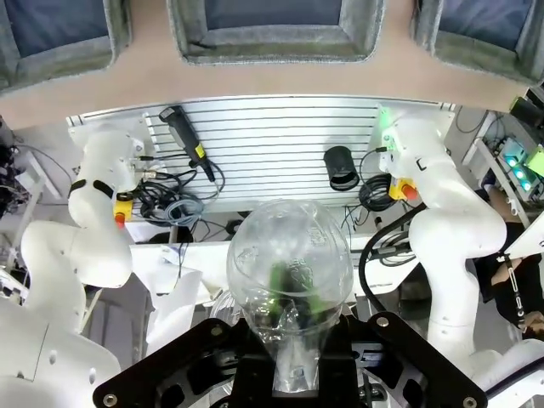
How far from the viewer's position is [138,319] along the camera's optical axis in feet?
7.663

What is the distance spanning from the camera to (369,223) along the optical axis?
108.8cm

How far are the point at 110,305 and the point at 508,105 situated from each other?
9.518ft

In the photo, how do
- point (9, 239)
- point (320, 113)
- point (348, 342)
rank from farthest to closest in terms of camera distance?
point (9, 239), point (320, 113), point (348, 342)

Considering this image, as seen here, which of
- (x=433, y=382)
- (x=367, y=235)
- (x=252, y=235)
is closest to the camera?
(x=433, y=382)

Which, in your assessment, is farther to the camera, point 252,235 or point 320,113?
point 320,113

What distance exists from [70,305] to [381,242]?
0.954 metres

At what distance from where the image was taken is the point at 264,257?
0.116 metres

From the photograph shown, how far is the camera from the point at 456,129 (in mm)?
1724

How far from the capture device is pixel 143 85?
0.484m

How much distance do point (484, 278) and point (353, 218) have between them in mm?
1761

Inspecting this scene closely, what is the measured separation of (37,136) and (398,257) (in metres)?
2.182

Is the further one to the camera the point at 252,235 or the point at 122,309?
the point at 122,309

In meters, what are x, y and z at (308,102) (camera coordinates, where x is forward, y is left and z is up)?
(0.712, -0.081, 0.254)

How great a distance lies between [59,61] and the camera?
1.287ft

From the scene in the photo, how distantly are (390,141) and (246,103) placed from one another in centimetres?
38.4

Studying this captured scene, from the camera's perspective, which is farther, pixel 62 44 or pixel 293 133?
pixel 293 133

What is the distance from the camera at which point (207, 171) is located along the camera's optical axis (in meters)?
0.842

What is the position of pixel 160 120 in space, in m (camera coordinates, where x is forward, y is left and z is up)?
(0.674, 0.272, 0.207)

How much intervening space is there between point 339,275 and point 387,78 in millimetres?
509

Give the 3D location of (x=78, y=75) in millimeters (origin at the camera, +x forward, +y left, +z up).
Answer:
(362, 292, 197)

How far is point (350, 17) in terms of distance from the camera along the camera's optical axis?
1.330 ft

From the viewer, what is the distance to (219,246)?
101.9cm
